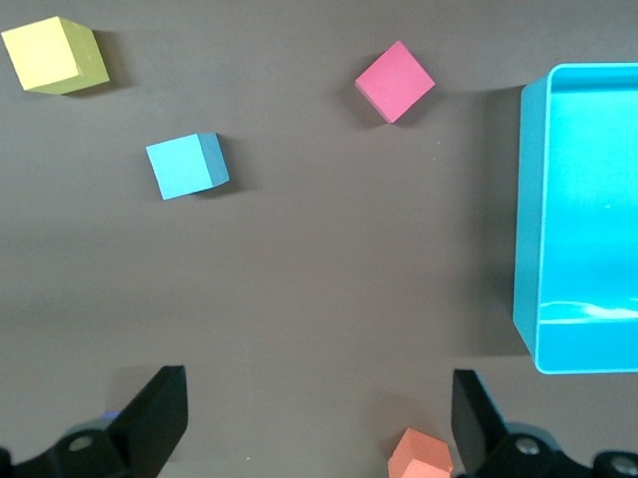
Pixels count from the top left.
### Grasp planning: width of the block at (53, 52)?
Approximately 8.4cm

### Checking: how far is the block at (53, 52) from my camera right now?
Approximately 46.0cm

